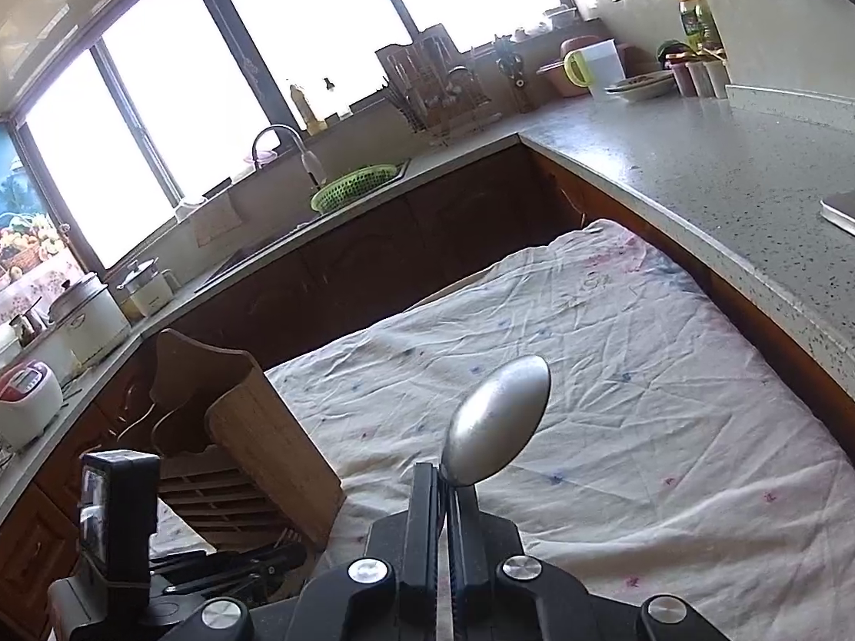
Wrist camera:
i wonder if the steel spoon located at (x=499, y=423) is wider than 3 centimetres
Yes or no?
No.
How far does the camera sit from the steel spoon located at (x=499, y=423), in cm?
10.6 centimetres, roughly.
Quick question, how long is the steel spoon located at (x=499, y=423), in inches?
1.4 inches, roughly.
